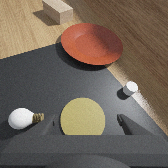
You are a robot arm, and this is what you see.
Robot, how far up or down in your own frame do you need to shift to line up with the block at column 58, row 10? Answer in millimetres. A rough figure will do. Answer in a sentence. Nudge it 212 millimeters up.
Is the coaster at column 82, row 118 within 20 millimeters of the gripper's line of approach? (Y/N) N
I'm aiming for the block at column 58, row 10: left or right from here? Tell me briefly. Easy: left.
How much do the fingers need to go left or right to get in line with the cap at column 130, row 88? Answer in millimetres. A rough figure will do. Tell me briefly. About 104 millimeters right.
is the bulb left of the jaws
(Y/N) Y
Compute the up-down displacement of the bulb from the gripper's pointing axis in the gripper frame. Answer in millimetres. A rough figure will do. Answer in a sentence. Move 23 millimeters down.
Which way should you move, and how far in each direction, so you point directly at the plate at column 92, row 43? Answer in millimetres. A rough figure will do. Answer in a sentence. Correction is 15 millimeters right and 106 millimeters up.
